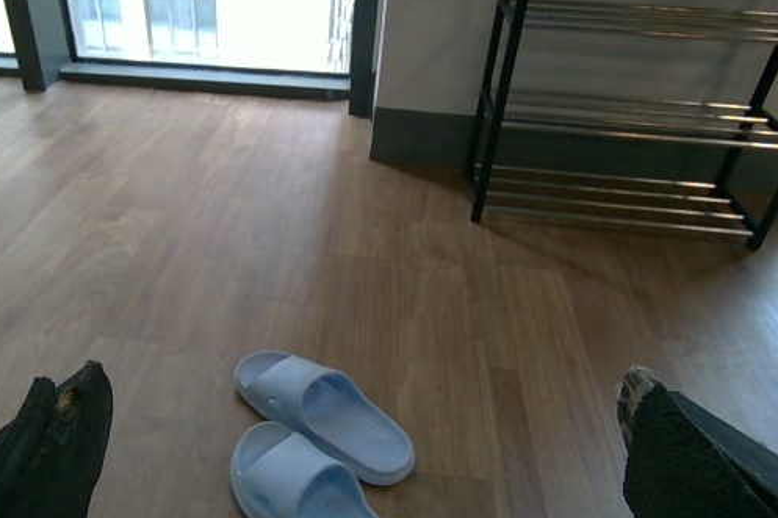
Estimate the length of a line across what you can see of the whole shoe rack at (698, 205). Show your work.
Physical span ≈ 48.3 cm
Edges: (491, 40), (767, 94)
Apparent span = √((767 − 491)² + (94 − 40)²) = 281 px
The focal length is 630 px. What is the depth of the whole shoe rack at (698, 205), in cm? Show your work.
Distance from the camera = focal length × physical span / apparent span = 630 × 48.3 / 281 = 108.3 cm
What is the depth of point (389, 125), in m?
1.26
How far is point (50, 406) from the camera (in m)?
0.08
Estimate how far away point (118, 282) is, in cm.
91.8
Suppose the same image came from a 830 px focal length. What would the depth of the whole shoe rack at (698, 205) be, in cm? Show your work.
Distance from the camera = focal length × physical span / apparent span = 830 × 48.3 / 281 = 142.7 cm
